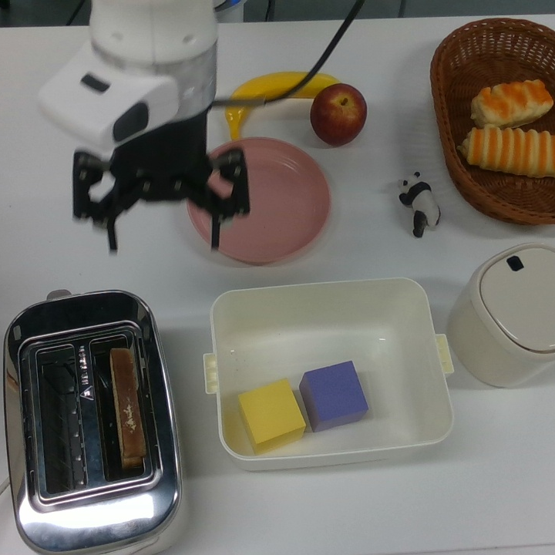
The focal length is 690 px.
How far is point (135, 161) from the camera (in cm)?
52.2
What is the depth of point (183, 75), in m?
0.463
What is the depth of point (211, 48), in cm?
46.9
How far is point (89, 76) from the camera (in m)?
0.457
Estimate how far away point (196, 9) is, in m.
0.439
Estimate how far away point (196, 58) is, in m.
0.461
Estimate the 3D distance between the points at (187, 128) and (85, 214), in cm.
13.4
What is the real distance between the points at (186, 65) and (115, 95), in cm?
5.2
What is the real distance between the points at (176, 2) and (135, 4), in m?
0.025
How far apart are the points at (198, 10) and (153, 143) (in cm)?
10.5
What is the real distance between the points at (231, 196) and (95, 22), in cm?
20.3
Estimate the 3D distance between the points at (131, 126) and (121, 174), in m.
0.103
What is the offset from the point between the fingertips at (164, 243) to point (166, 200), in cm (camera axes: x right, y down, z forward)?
0.8, -3.4, -5.4
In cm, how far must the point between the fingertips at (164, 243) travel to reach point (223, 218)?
6.8
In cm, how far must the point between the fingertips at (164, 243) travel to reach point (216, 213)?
6.8
